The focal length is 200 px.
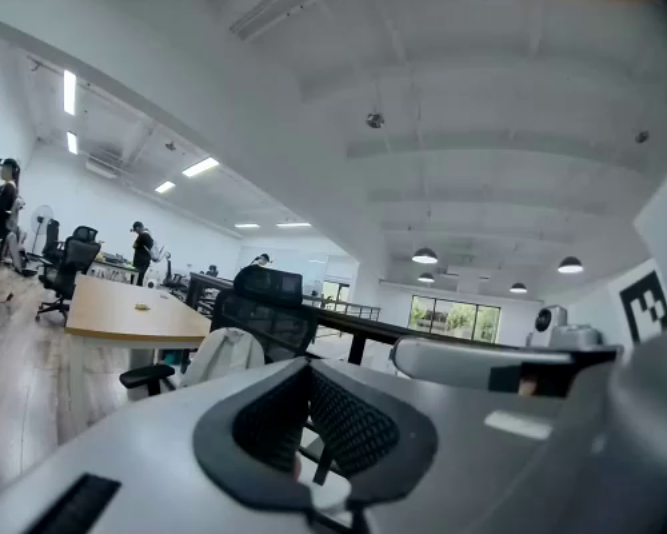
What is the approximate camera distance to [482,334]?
6012 millimetres

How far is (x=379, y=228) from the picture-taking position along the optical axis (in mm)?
5736

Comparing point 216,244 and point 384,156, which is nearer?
point 384,156

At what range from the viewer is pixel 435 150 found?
288.6cm

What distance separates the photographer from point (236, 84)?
1.40 m

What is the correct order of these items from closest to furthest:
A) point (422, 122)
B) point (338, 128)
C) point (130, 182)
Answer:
point (422, 122), point (338, 128), point (130, 182)

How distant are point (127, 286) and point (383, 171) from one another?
4.27 m

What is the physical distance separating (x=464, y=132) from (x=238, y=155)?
10.480 feet

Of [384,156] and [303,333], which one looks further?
[384,156]

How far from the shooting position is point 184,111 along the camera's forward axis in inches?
42.88

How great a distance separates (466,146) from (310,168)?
2.50 meters

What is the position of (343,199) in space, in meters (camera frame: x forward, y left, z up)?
(3.663, -0.205, 1.254)

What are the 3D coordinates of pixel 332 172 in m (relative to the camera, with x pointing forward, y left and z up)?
(3.195, -0.018, 1.574)

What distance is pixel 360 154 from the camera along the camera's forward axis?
10.851 feet

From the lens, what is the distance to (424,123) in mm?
2535

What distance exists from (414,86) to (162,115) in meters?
2.78

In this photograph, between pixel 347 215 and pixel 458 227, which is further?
pixel 458 227

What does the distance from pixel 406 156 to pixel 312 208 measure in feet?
6.38

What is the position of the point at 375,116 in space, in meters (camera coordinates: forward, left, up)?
(1.738, -0.464, 1.486)

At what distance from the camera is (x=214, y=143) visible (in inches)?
55.36

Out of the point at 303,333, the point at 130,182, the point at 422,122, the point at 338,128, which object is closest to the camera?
the point at 303,333

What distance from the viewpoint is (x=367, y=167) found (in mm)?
3717

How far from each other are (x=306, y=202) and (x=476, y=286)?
607.7cm
